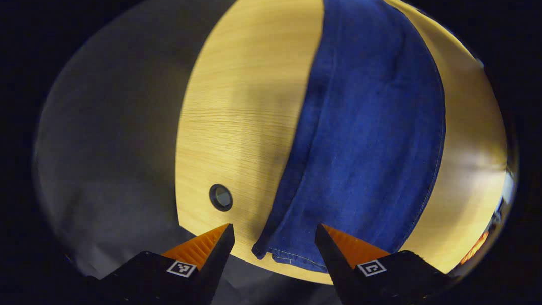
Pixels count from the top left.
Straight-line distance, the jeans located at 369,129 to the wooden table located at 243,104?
They're about 21.3 cm apart.
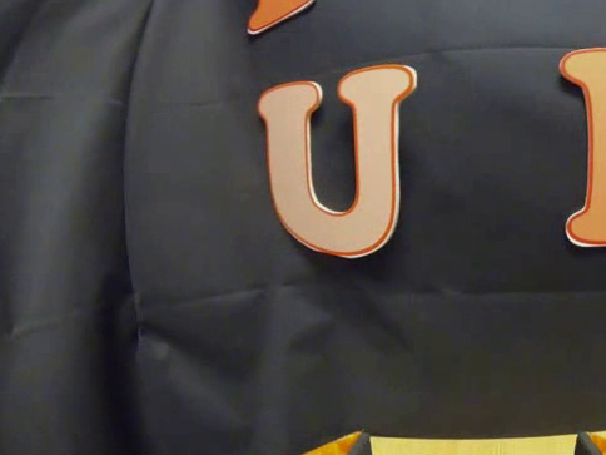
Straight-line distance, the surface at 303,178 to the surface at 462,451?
They're about 59.6 cm apart.
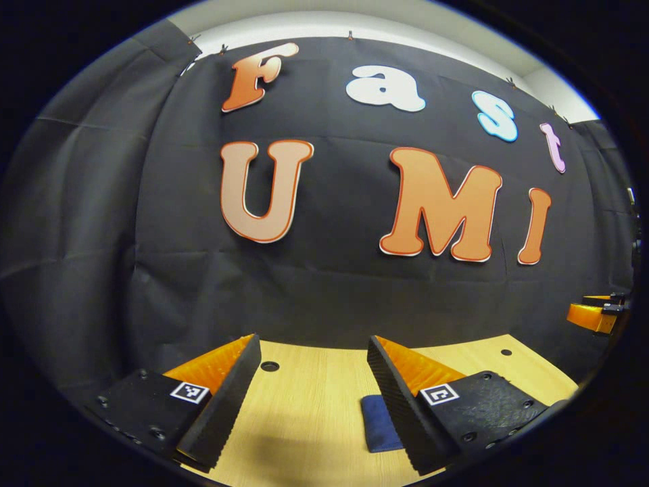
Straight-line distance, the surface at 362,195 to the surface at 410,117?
They're about 33.1 cm apart.
